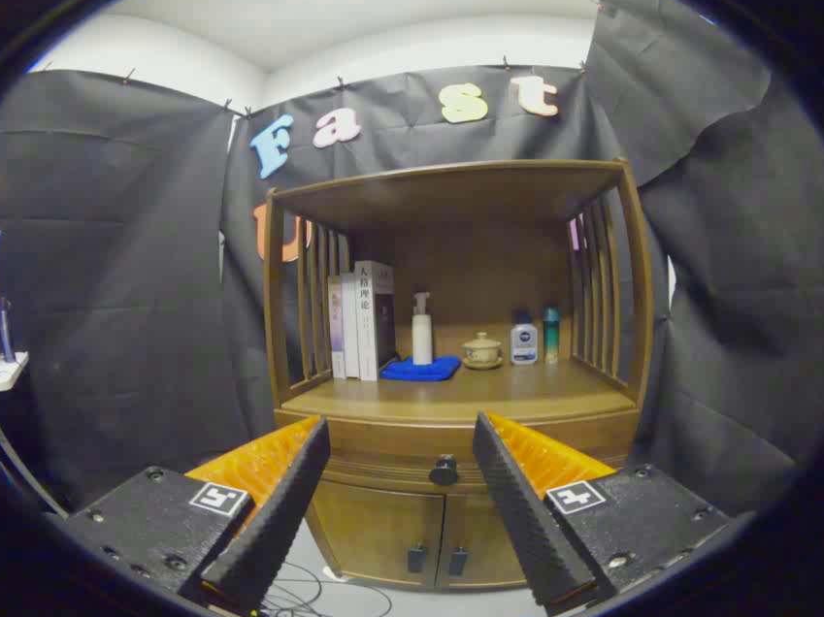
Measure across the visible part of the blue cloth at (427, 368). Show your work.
Physical size ≈ 14.3 cm
Edges: (385, 368), (456, 368)
Apparent size = 456 − 385 = 71 px
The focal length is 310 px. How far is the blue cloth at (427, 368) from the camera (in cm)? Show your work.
Depth = focal length × physical size ÷ apparent size = 310 × 14.3 ÷ 71 = 62.4 cm
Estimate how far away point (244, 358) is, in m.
1.173
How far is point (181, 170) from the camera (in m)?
0.979
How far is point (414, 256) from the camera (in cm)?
75.9
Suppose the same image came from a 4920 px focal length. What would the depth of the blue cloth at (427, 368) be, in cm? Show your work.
Depth = focal length × physical size ÷ apparent size = 4920 × 14.3 ÷ 71 = 990.9 cm
